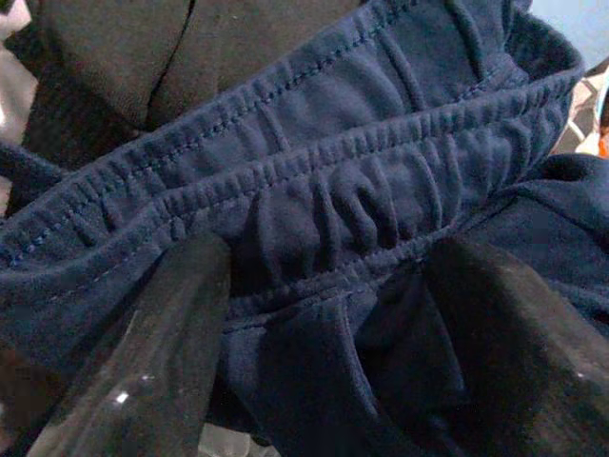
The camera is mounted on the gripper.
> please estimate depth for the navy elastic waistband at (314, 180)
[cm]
9.8
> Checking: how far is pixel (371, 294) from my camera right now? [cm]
10.5
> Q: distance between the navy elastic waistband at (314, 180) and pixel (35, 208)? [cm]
6.4
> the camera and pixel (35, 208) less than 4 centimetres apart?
no
